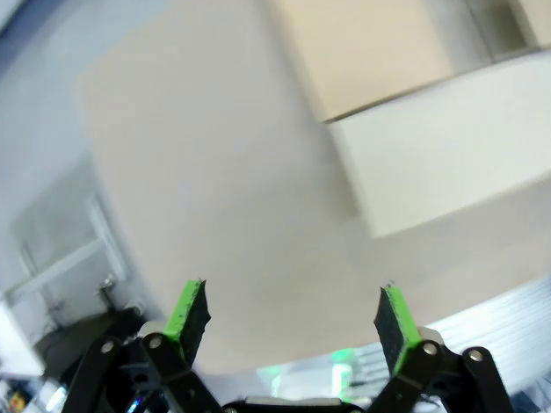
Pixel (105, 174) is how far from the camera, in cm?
In this image, the depth of pixel (105, 174) is roughly 47.8 cm.
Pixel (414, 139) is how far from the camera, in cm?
In this image, the depth of pixel (414, 139) is roughly 27.5 cm.
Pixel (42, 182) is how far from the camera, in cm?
In this image, the depth of pixel (42, 182) is roughly 158.0 cm.
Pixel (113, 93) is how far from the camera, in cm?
In this image, the depth of pixel (113, 93) is roughly 44.0 cm.
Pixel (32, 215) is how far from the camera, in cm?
In this image, the depth of pixel (32, 215) is roughly 166.3 cm.
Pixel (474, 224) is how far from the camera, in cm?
In this image, the depth of pixel (474, 224) is roughly 38.4 cm.
